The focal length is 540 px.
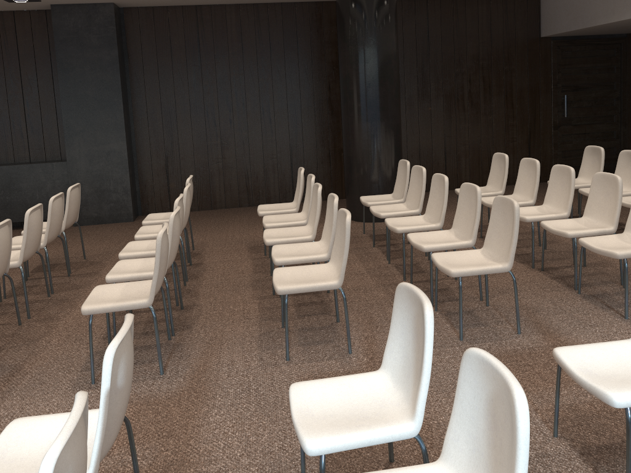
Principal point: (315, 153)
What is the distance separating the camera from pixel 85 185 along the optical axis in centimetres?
780

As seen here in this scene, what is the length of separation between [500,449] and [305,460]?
1.29 m

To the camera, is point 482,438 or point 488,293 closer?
point 482,438

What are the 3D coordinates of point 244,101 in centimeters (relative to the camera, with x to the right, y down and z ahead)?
(-111, -80, 840)

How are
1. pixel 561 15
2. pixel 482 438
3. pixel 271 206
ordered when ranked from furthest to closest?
pixel 561 15
pixel 271 206
pixel 482 438

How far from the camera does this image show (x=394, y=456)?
252cm

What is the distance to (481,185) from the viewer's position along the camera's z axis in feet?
29.9

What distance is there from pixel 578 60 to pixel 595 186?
5.18m

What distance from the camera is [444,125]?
8917 mm

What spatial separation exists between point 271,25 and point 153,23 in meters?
1.77

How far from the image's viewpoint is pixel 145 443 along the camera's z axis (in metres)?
2.72

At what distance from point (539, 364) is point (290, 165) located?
5.72 metres

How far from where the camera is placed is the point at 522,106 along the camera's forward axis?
9.09m

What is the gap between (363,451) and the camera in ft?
8.44

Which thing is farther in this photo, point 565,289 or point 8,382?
point 565,289

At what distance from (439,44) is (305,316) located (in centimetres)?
588

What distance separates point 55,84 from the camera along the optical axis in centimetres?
797

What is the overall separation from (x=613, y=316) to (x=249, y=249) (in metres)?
3.65

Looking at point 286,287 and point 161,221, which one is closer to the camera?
point 286,287

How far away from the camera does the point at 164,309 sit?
12.7 feet

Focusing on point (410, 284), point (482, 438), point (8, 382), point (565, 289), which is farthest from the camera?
point (565, 289)

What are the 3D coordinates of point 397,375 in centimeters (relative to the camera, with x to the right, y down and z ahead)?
(35, 93, 227)

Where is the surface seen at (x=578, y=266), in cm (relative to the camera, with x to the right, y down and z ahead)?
(241, 105, 496)
